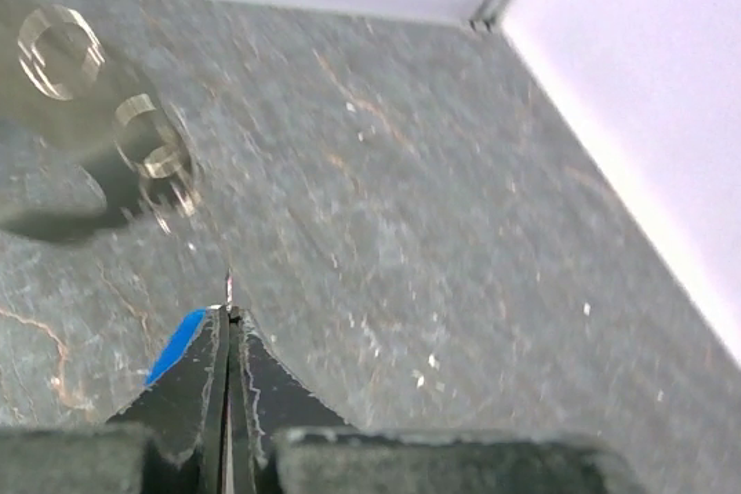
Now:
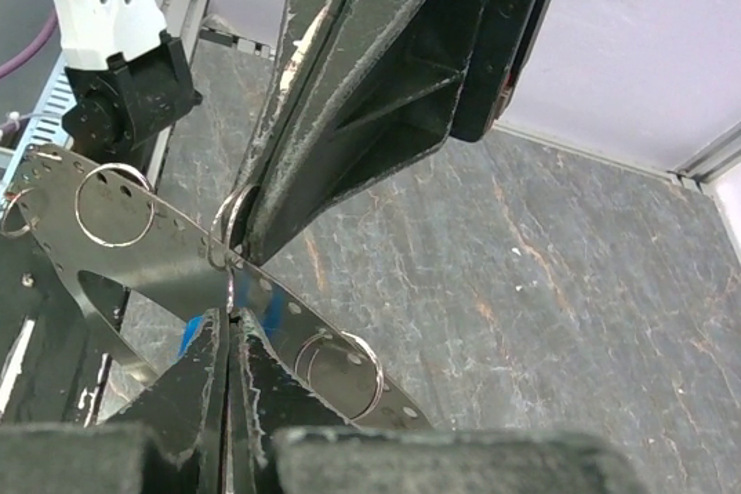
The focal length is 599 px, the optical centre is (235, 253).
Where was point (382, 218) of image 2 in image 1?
[223, 104]
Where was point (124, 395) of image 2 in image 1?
[14, 315]
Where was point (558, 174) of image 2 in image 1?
[370, 38]
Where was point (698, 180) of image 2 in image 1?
[487, 22]
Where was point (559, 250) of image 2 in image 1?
[387, 99]
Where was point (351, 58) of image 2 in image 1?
out of view
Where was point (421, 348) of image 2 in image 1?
[288, 204]
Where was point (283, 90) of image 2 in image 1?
moved
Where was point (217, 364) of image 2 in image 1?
on the gripper
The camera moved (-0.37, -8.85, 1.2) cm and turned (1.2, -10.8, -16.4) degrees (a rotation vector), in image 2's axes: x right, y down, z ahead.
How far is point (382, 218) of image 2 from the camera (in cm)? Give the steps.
In image 1: (223, 104)
Lens distortion: small
Without the rotation = (223, 104) rotated by (-1.2, 10.8, 16.4) degrees = (377, 133)
Shift in y = 133 - 218 = -85 px
Pixels from centre = 133 - 253 = -120 px
Depth = (focal length * move down - pixels from centre * move ahead) / shift = (599 * (-8.85) - (-120) * 1.2) / (-85) = (-5301.15 - (-144)) / (-85) = -5157.15 / (-85) = 60.7 cm
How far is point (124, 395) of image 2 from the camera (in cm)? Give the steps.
In image 1: (14, 315)
Lens distortion: small
Without the rotation = (14, 315) rotated by (-1.2, 10.8, 16.4) degrees = (124, 278)
Shift in y = 278 - 395 = -117 px
Pixels from centre = 278 - 253 = 25 px
Depth = (focal length * move down - pixels from centre * move ahead) / shift = (599 * (-8.85) - 25 * 1.2) / (-117) = (-5301.15 - 30) / (-117) = -5331.15 / (-117) = 45.6 cm
